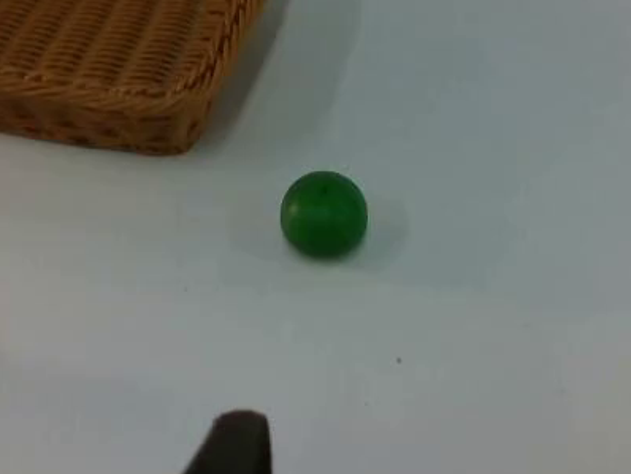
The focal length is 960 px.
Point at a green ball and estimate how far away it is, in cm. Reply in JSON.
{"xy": [322, 214], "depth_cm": 45.6}
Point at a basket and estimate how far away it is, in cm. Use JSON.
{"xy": [13, 0], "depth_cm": 61.3}
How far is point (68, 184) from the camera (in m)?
0.524
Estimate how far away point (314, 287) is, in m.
0.469
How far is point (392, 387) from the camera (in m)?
0.430
